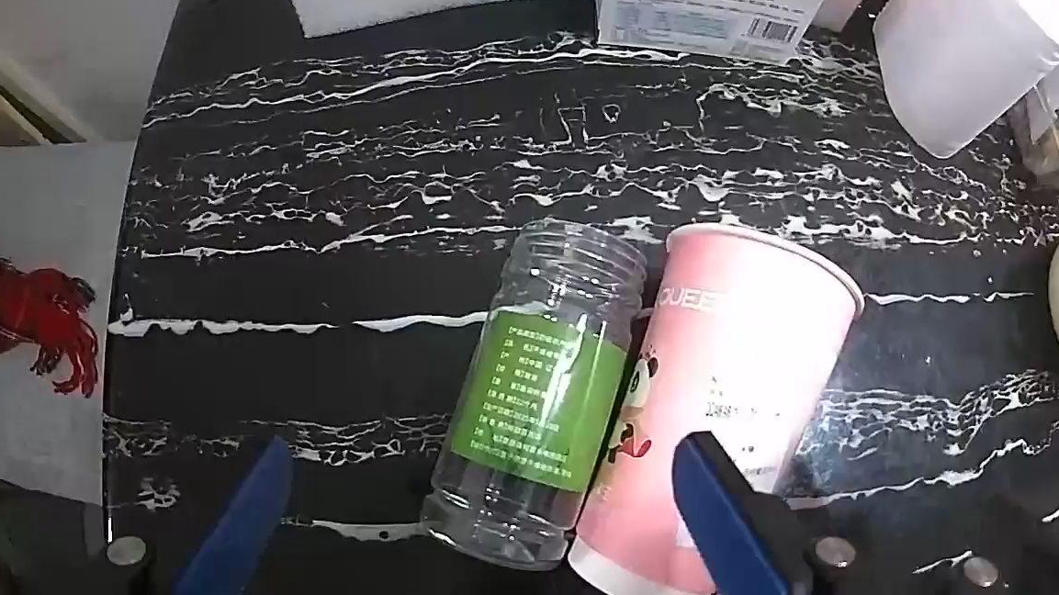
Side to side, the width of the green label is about 2 in.
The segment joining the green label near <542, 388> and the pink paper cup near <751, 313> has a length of 3 in.
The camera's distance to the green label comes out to 8 in.
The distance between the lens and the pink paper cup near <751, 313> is 7 in.
